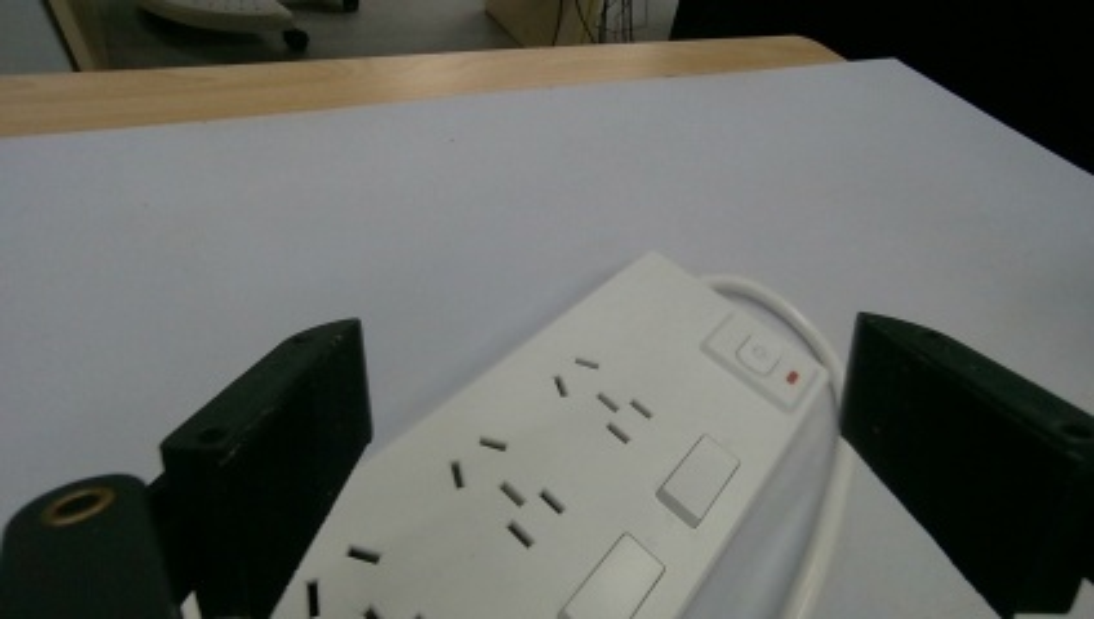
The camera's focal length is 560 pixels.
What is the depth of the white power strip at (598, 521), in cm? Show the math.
Physical span ≈ 8.5 cm
Edges: (434, 412), (696, 587)
Span in the image = √((696 − 434)² + (587 − 412)²) = 315 px
Distance from the camera = focal length × physical span ÷ span in the image = 560 × 8.5 ÷ 315 = 15.1 cm
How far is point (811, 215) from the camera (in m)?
0.322
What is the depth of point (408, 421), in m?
0.186
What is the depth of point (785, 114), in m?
0.412
